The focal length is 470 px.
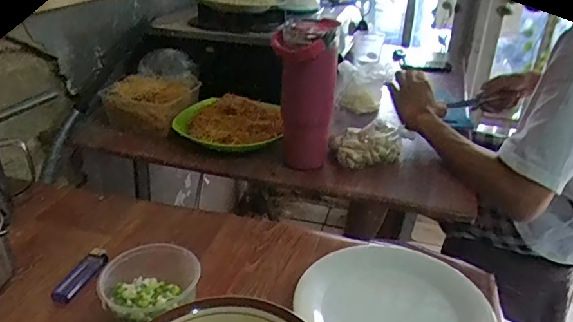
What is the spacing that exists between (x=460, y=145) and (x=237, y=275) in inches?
19.59

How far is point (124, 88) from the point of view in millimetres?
911

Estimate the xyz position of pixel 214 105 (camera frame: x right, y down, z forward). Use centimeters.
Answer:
(-13.7, -10.4, 89.2)

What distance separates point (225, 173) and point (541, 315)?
0.805m

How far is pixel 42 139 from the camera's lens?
3.051 feet

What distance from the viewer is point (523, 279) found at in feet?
3.471

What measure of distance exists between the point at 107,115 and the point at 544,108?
2.640 ft

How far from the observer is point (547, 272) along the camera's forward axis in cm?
103.7

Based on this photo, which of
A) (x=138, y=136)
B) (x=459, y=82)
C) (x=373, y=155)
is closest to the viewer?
(x=373, y=155)

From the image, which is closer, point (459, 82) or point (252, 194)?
point (252, 194)

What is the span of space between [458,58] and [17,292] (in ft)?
4.091

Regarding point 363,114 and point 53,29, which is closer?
point 53,29

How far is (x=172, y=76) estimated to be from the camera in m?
0.995

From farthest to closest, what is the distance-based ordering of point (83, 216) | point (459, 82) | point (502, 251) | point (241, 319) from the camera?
point (459, 82) > point (502, 251) > point (83, 216) > point (241, 319)

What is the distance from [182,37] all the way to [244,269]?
68.2 centimetres

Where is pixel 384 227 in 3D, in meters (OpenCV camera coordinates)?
(0.161, 0.109, 0.783)

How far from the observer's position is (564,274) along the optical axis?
103.1 cm

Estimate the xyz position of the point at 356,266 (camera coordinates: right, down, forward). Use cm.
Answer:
(7.9, 11.9, 53.2)

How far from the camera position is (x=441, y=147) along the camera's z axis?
89.3 centimetres

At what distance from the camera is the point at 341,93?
108.0 centimetres

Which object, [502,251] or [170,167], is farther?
[502,251]

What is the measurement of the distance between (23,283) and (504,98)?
1.087m

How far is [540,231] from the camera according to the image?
946 mm
